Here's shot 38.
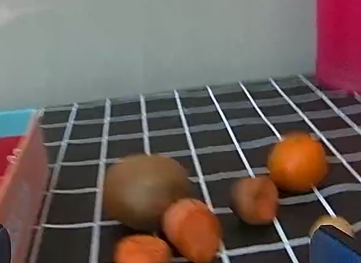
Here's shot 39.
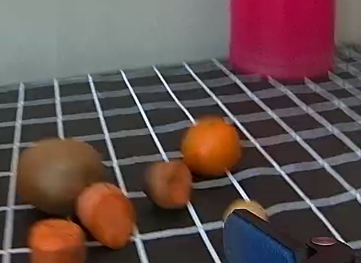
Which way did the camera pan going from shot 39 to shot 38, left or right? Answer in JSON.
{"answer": "left"}

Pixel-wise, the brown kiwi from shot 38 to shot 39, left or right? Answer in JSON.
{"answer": "left"}

